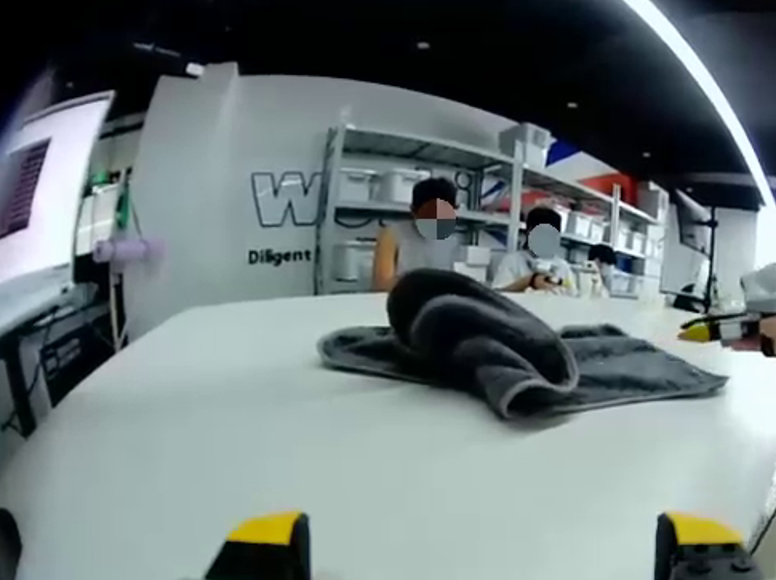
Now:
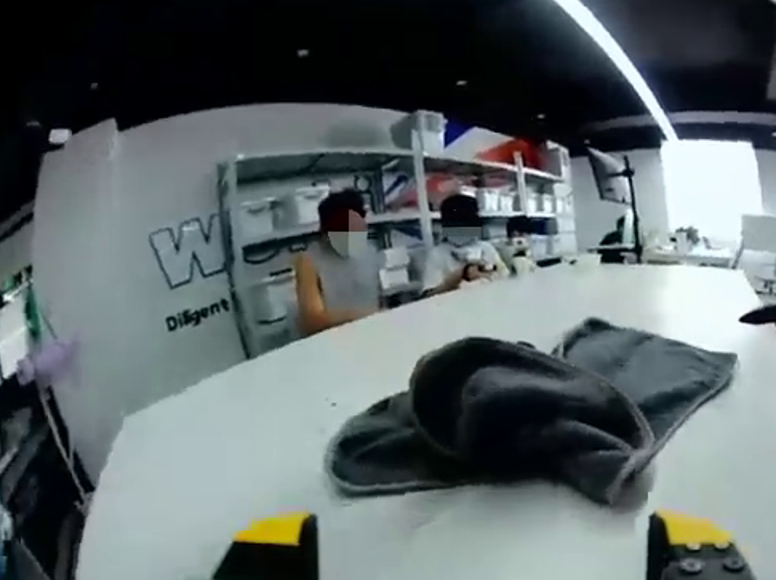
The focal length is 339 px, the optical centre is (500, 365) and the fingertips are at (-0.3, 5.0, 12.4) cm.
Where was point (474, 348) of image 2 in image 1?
[449, 279]
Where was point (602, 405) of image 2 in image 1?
[536, 342]
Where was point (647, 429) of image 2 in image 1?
[575, 377]
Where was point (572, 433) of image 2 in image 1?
[490, 348]
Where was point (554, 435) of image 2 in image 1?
[473, 345]
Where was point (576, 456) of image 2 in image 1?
[487, 366]
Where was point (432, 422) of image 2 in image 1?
[401, 327]
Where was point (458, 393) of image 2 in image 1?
[422, 306]
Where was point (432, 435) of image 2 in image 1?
[400, 338]
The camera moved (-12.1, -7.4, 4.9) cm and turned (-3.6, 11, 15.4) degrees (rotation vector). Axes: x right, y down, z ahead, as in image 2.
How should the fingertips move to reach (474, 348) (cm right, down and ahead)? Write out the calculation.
In image 1: (449, 279)
Lens distortion: small
Corrected for the turn = (449, 279) rotated by (3.6, -11, -15.4) degrees = (353, 278)
Parallax in x = 353 - 474 = -121 px
Pixels from centre = 353 - 500 = -147 px
Depth = (focal length × move right - pixels from centre × move ahead) / parallax = (339 × (-12.1) - (-147) × 4.9) / (-121) = (-4101.9 - (-720.3)) / (-121) = -3381.6 / (-121) = 27.9 cm
Right of the camera = (x - centre x) × depth / focal length = (474 - 500) × 27.9 / 339 = -2.1 cm
Down from the camera = (y - centre y) × depth / focal length = (348 - 365) × 27.9 / 339 = -1.4 cm
From the fingertips = (right, down, depth) - fingertips = (-2.1, -1.4, 27.9) - (-0.3, 5.0, 12.4) = (-1.8, -6.4, 15.5) cm
Between the fingers? no
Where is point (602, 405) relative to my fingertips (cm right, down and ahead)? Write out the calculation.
In image 1: (536, 342)
Lens distortion: small
Corrected for the turn = (536, 342) rotated by (3.6, -11, -15.4) degrees = (461, 321)
Parallax in x = 461 - 602 = -141 px
Pixels from centre = 461 - 500 = -39 px
Depth = (focal length × move right - pixels from centre × move ahead) / parallax = (339 × (-12.1) - (-39) × 4.9) / (-141) = (-4101.9 - (-191.1)) / (-141) = -3910.8 / (-141) = 27.7 cm
Right of the camera ≈ 8.7 cm
Down from the camera ≈ 3.3 cm
From the fingertips = (right, down, depth) - fingertips = (8.7, 3.3, 27.7) - (-0.3, 5.0, 12.4) = (9.0, -1.7, 15.3) cm
Between the fingers? no
